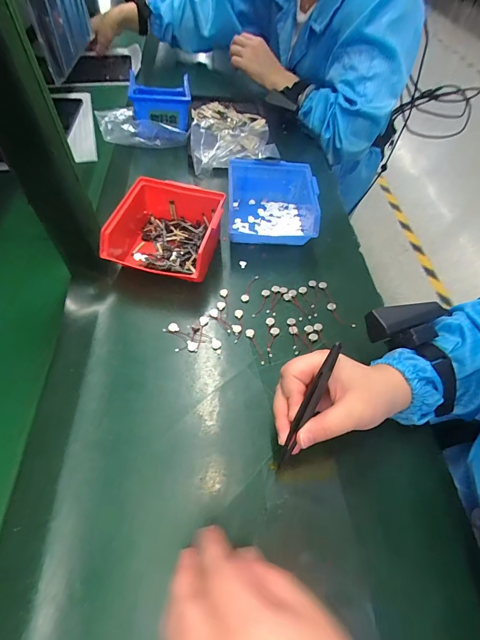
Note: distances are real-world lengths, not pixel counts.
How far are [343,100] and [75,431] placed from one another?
0.63 metres

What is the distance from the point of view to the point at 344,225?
501mm

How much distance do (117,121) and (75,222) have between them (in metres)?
0.40

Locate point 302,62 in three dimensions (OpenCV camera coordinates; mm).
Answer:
(112, -460, 582)

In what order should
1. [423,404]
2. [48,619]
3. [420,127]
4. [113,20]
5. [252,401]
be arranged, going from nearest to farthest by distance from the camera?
[48,619] < [423,404] < [252,401] < [420,127] < [113,20]

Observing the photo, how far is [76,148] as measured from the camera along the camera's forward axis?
1.959 feet

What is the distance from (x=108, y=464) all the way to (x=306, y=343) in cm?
23.7

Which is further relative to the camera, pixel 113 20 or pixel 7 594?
pixel 113 20

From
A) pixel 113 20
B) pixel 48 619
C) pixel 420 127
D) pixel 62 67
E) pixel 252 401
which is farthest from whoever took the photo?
pixel 113 20

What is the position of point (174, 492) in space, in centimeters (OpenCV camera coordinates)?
(-5.7, 15.2, 28.8)

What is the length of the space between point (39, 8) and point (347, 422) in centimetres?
49.1

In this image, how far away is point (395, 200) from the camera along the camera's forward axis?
1517 mm

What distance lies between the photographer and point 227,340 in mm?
374

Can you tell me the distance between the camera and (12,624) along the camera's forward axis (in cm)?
22.7

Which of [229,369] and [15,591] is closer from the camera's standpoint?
[15,591]

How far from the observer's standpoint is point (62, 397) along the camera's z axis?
0.32 meters

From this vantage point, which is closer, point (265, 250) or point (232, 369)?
point (232, 369)

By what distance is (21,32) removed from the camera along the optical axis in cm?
23.8

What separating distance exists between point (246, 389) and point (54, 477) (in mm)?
188

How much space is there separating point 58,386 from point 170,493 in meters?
0.15

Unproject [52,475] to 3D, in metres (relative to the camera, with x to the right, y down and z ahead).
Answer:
(-0.162, 0.134, 0.282)

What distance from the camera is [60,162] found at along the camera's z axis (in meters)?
0.29

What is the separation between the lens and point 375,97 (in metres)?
0.54
